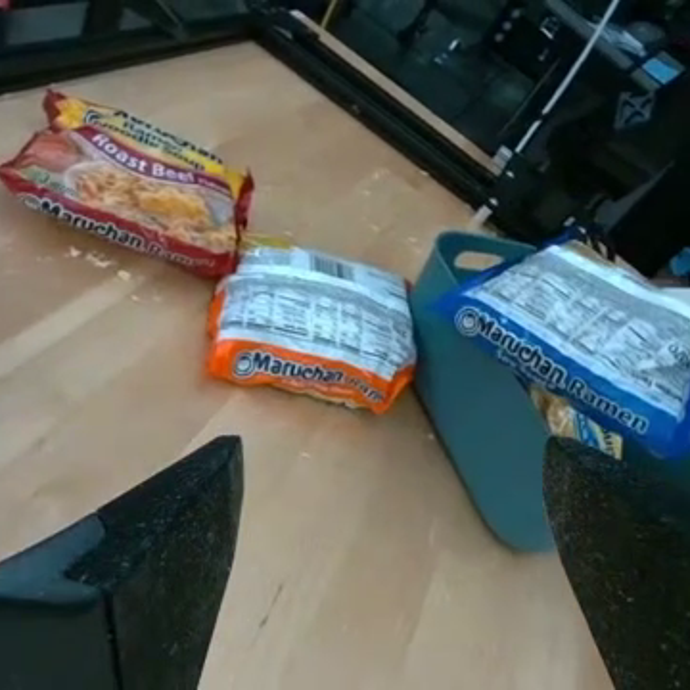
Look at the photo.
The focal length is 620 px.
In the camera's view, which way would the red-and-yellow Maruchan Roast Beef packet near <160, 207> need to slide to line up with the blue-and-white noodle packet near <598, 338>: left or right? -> right
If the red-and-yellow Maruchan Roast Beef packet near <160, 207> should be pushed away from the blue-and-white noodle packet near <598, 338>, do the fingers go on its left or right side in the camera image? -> right
